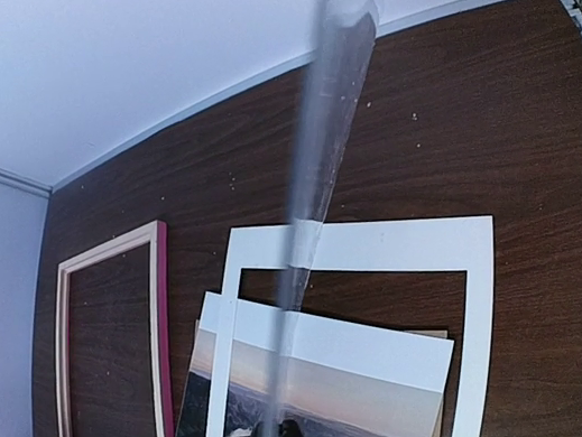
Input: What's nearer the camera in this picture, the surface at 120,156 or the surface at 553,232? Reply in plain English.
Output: The surface at 553,232, it seems.
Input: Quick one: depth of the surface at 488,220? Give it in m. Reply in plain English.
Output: The depth is 0.320 m.
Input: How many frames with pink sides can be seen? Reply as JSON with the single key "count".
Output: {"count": 1}
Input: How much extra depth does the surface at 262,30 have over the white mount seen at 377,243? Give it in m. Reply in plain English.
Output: 0.087 m behind.
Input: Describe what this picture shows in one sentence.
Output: A landscape print, a white mount and framing material lie on a wood-grain surface, with a blurry, see-through strip crossing the view in front of them.
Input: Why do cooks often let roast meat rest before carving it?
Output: So it keeps more of its juices
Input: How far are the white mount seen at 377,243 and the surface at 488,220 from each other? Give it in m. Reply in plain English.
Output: Estimated: 0.112 m.
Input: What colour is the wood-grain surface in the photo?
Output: Dark brown
